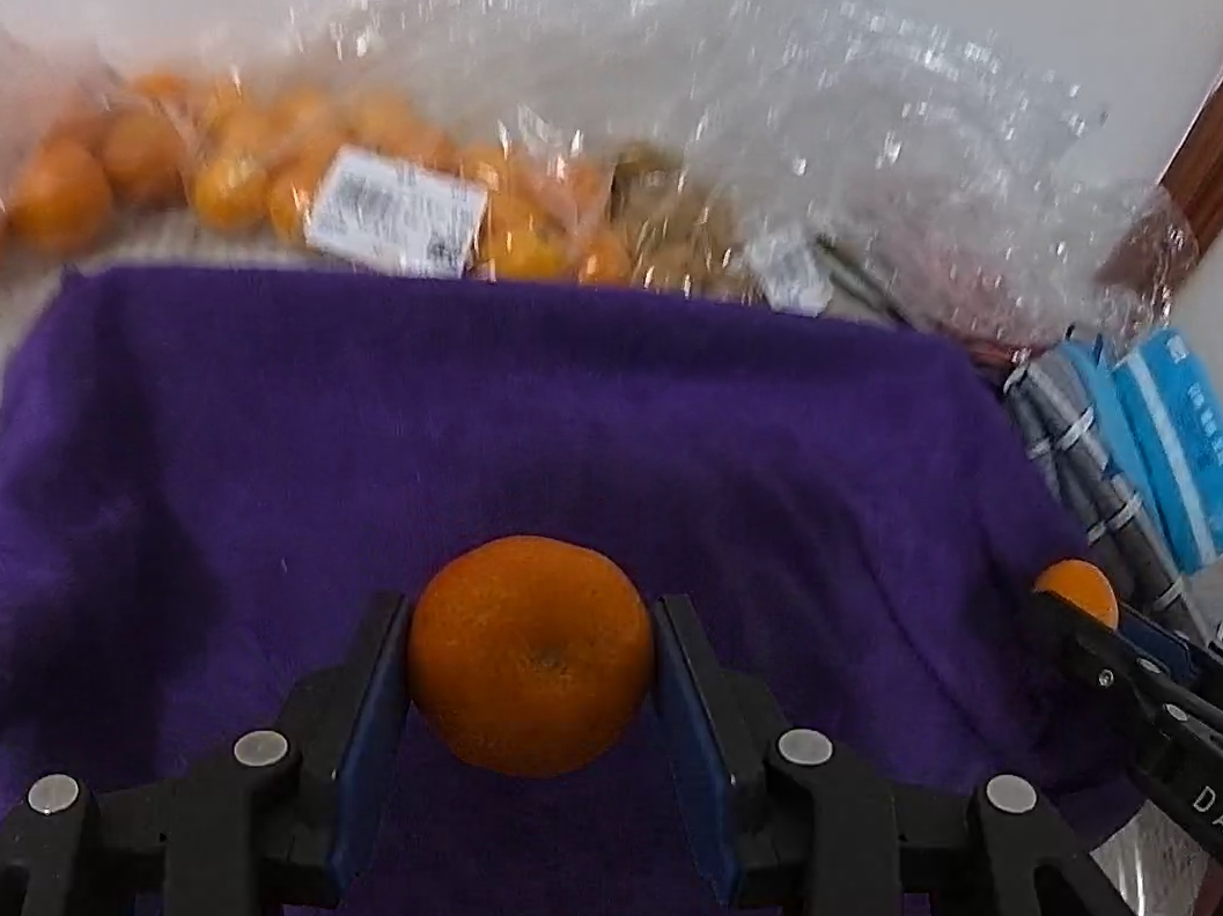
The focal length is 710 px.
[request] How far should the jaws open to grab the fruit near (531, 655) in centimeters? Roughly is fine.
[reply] 4 cm
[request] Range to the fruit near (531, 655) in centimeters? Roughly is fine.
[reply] 10 cm
